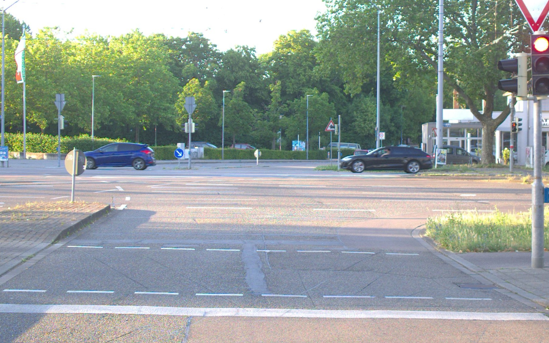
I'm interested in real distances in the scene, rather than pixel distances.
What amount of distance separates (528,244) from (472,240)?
0.89 meters

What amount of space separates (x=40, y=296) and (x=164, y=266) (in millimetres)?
2966

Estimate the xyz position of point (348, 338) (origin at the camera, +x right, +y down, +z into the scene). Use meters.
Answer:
(0.63, 1.41, 8.99)

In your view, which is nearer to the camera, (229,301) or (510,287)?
(229,301)

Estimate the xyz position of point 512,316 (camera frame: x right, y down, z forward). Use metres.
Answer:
(2.35, 1.42, 10.44)

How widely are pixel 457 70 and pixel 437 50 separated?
11.8ft

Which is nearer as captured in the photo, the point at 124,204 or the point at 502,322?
the point at 502,322

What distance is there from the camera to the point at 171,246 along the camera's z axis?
16431 mm

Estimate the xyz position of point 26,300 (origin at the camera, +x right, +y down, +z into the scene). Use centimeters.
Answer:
(-253, 130, 1073)

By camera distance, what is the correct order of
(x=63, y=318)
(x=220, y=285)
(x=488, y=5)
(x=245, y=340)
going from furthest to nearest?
(x=488, y=5) → (x=220, y=285) → (x=63, y=318) → (x=245, y=340)

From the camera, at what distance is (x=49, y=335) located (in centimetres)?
876

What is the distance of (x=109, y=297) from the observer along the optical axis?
439 inches

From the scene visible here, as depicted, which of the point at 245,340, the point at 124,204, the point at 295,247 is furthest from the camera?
the point at 124,204

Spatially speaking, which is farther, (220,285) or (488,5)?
(488,5)

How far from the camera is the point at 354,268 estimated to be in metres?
14.1

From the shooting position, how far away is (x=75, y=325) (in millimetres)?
9348

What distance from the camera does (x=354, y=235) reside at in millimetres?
19173

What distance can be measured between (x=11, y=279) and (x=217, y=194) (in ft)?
58.0

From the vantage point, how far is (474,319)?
10168mm

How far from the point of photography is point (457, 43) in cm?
7492

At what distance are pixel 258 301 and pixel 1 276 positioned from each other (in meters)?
3.23

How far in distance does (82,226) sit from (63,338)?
9674 millimetres

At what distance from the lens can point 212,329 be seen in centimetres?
922
